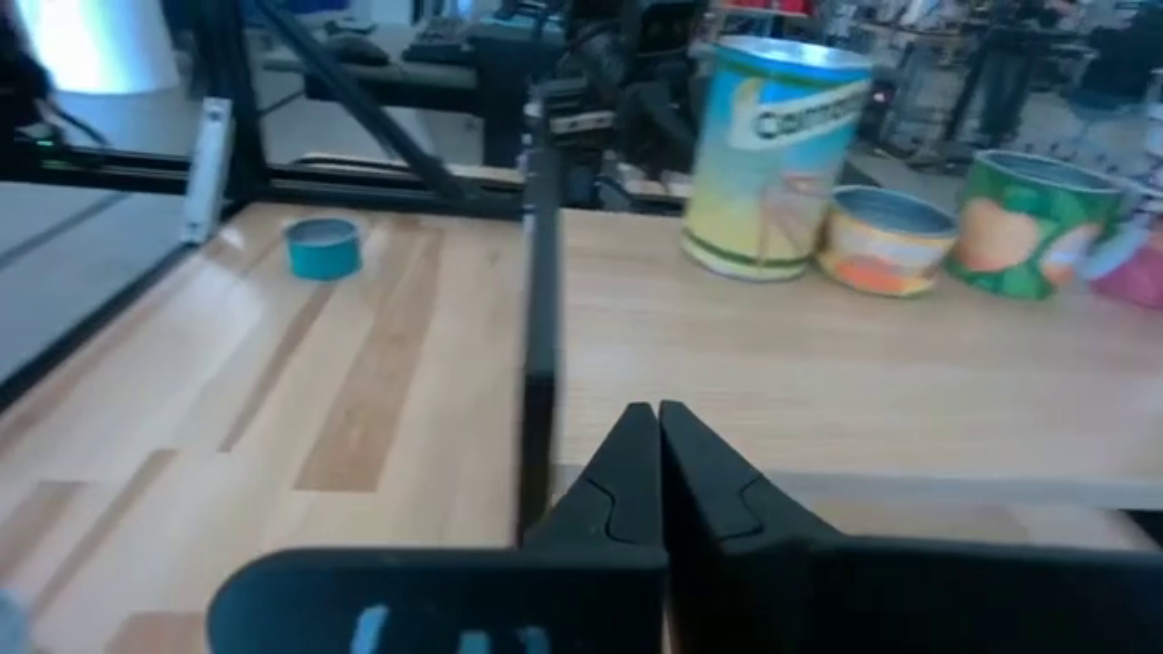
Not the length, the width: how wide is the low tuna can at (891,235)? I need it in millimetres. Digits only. 59
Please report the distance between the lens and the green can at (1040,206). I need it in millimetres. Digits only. 295
